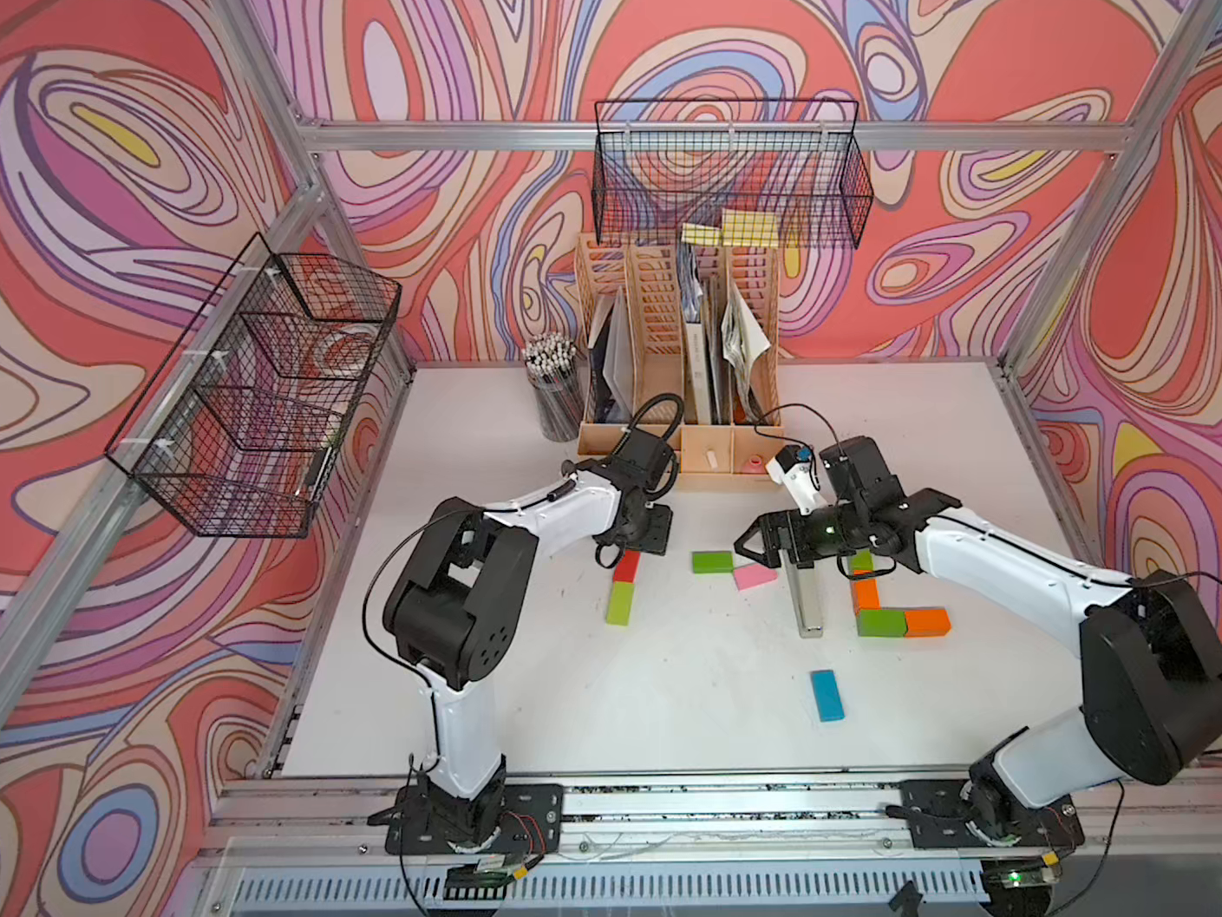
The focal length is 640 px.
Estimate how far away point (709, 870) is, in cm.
72.1
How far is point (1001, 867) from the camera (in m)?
0.730
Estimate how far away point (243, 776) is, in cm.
81.0
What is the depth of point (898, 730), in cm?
81.8
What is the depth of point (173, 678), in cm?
70.4
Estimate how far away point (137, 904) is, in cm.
65.0
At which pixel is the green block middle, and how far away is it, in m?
(713, 560), 0.948 m
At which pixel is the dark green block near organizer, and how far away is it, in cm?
(871, 624), 90.2 cm
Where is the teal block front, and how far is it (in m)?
(827, 697), 0.832 m
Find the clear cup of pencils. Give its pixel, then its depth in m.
(554, 366), 0.974 m
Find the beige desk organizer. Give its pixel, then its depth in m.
(686, 340), 0.875 m
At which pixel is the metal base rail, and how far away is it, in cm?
(786, 832), 74.4 cm
